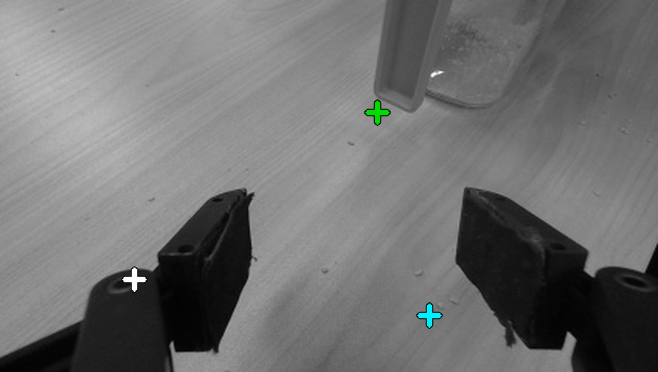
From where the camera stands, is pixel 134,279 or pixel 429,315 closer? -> pixel 134,279
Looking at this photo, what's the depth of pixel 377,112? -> 17.6 centimeters
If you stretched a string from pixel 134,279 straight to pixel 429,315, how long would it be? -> 9.6 centimeters
